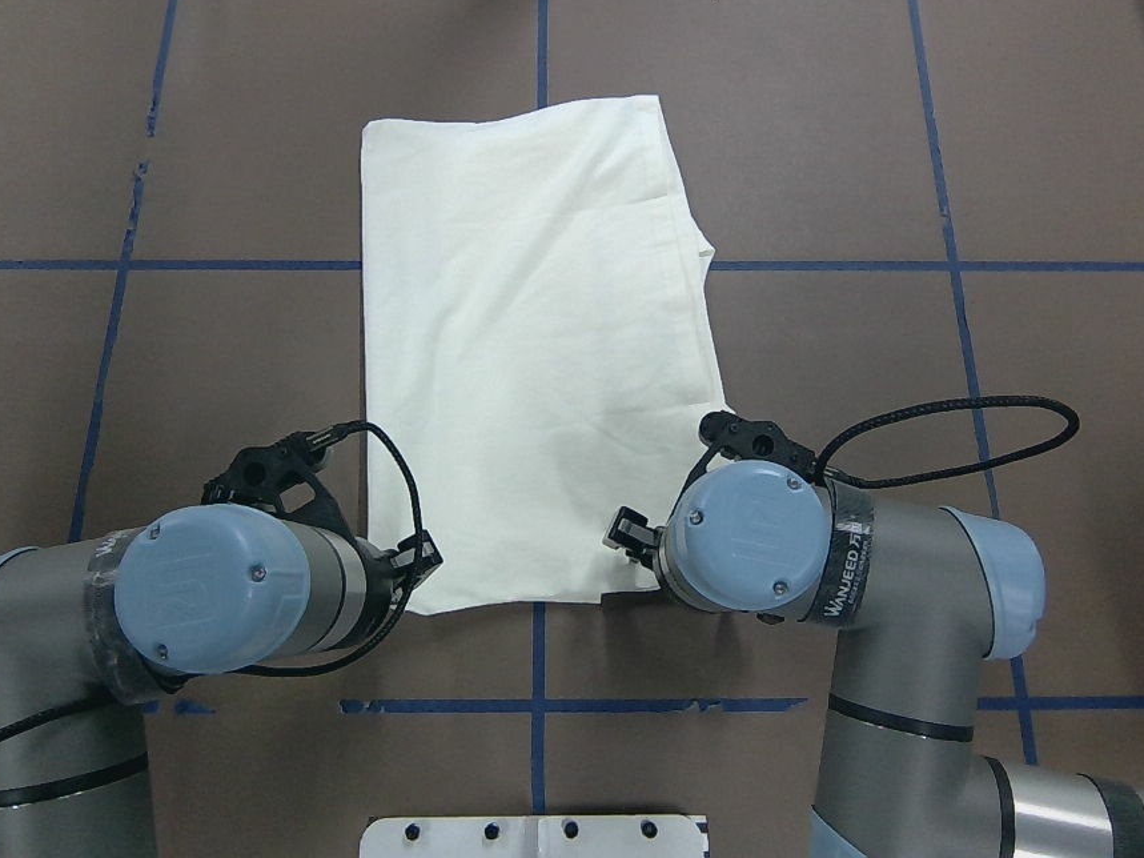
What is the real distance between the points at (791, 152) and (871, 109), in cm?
10.6
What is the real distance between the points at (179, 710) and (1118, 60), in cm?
111.4
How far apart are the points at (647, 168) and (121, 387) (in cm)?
53.8
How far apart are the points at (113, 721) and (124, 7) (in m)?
0.833
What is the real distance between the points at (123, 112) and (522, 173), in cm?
41.9
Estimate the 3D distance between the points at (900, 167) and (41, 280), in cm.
85.1
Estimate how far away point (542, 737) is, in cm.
75.3
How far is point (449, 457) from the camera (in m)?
0.817
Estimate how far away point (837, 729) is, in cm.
49.9
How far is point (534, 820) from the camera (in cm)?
70.4
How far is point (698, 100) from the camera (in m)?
0.974
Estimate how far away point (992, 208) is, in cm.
93.1
